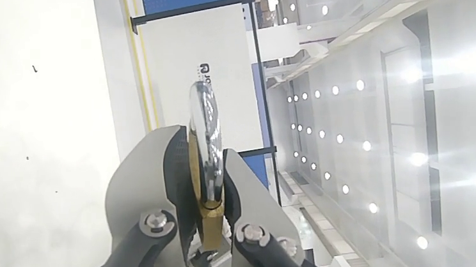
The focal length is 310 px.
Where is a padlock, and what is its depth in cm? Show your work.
Location: (211, 216)
Endpoints: (199, 81), (214, 251)
Span in the image = √((214 − 199)² + (251 − 81)²) = 171 px
Real span ≈ 6.7 cm
Distance from the camera = focal length × real span ÷ span in the image = 310 × 6.7 ÷ 171 = 12.1 cm
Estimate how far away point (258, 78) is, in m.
2.924
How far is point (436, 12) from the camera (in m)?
3.886
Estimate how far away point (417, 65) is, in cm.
432.2
